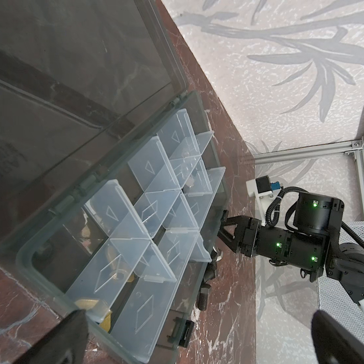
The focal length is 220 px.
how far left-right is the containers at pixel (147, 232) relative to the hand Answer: Left by 4.7 cm
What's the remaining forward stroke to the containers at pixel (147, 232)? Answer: 10.4 cm
